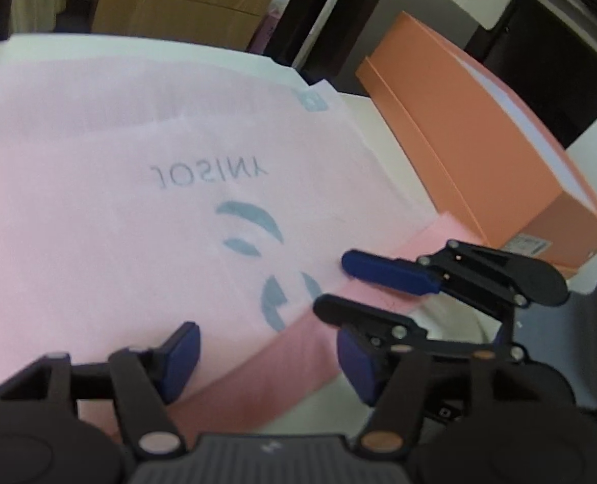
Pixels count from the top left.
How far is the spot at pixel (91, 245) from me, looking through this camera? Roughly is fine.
0.19 m.

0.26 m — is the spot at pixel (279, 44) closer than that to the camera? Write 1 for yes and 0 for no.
0

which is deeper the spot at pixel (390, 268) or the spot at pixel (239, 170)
The spot at pixel (239, 170).

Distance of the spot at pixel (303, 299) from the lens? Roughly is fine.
0.24 m.

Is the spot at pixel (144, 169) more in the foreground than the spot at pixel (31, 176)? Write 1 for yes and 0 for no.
0

